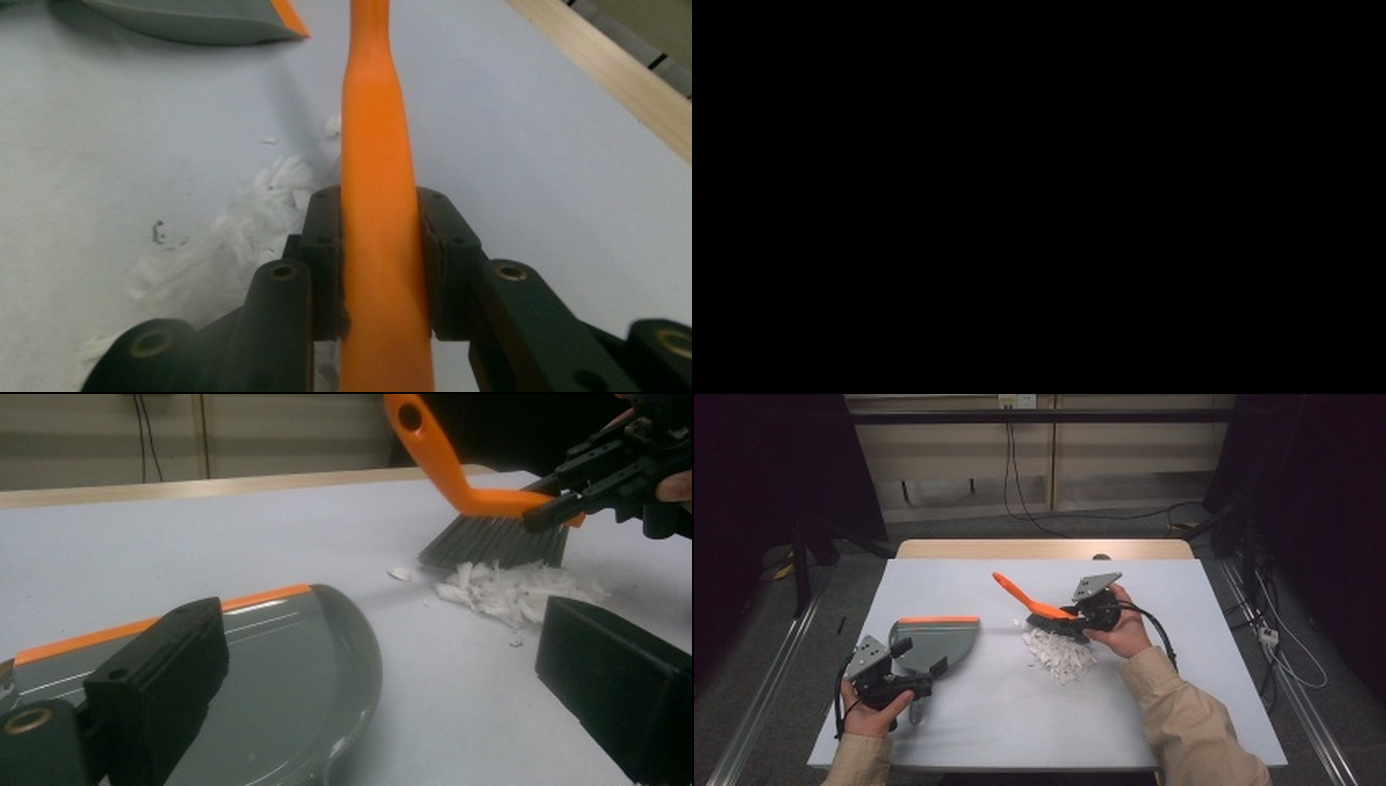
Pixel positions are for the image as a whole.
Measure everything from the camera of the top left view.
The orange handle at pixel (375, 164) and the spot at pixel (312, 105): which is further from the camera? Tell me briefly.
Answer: The spot at pixel (312, 105) is deeper.
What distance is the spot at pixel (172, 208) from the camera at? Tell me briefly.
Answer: About 17.0cm from the camera.
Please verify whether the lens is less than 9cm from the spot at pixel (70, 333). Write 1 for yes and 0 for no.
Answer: 0
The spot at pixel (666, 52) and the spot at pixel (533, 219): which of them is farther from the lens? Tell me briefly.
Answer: The spot at pixel (666, 52), by depth.
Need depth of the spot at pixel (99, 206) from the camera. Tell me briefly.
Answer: Roughly 16.6cm.
